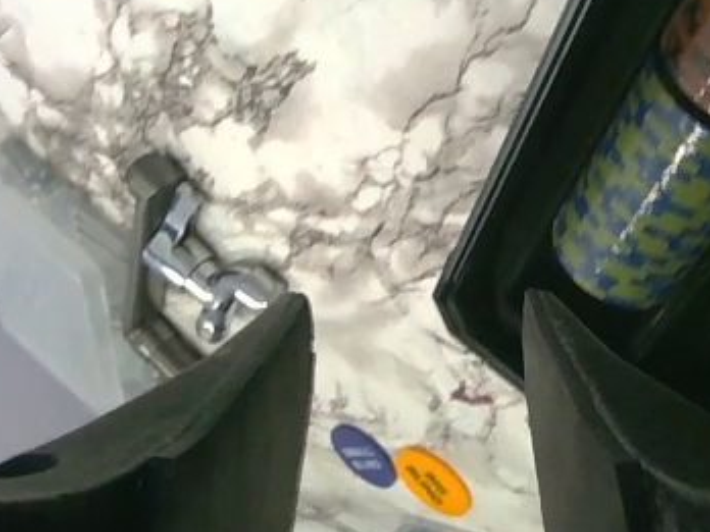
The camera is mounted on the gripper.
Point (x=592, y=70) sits 18.8 centimetres from the camera.
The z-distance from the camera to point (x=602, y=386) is 9.4 centimetres.
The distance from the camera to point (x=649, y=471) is 6.4 centimetres.
